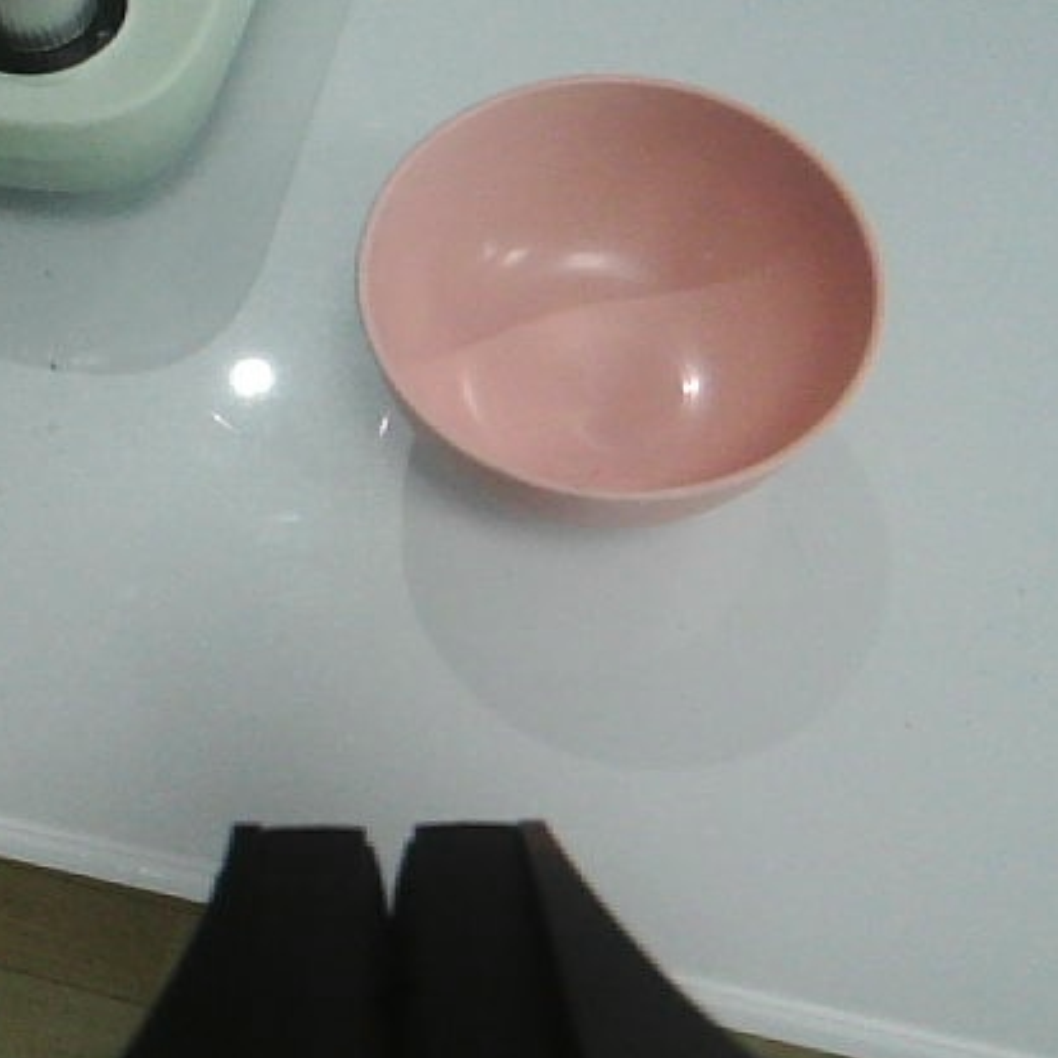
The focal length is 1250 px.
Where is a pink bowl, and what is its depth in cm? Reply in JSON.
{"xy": [620, 284], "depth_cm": 37.8}
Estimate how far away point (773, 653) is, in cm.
34.6
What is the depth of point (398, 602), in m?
0.356
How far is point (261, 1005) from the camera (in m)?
0.084
